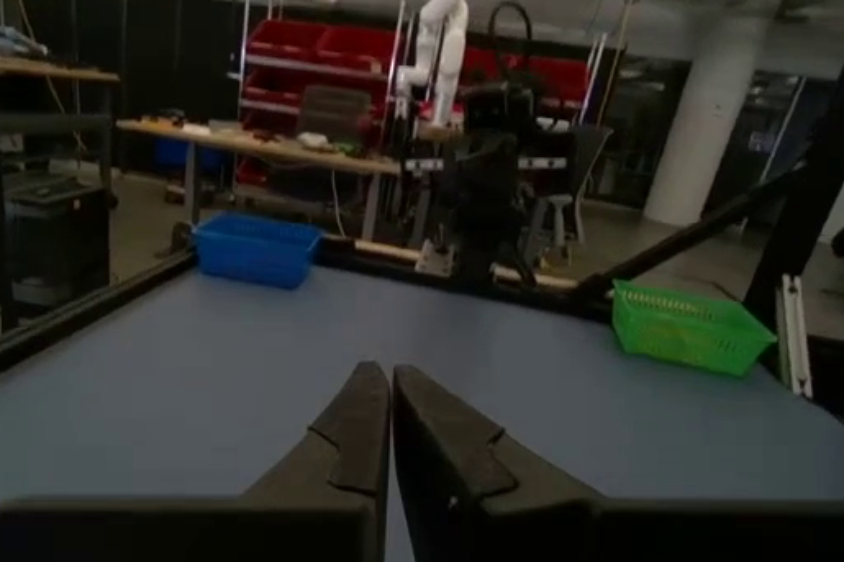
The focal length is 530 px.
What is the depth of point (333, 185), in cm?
316.1
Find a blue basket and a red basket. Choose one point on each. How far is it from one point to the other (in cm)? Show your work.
Blue basket: at (253, 251), depth ≈ 64.4 cm
Red basket: at (285, 40), depth ≈ 366.2 cm
Gap across the image ≈ 177.3 cm
Depth gap = 366.2 - 64.4 = 301.8 cm
Total distance = sqrt(gap across the image^2 + depth gap^2) = sqrt(177.3^2 + 301.8^2) = 350.0 cm
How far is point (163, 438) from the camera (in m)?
0.36
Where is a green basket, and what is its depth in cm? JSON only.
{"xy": [682, 328], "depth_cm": 58.7}
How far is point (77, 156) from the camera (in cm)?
363.5
